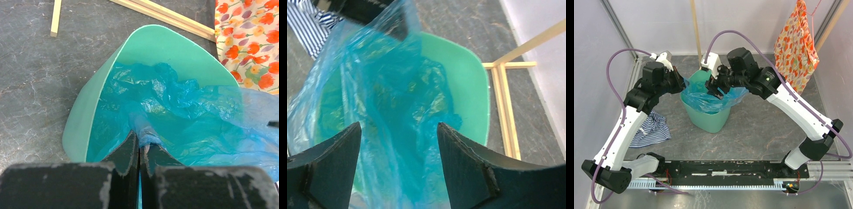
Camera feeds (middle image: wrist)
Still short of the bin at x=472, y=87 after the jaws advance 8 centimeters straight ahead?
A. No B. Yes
B
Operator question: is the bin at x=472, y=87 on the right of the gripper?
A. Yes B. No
A
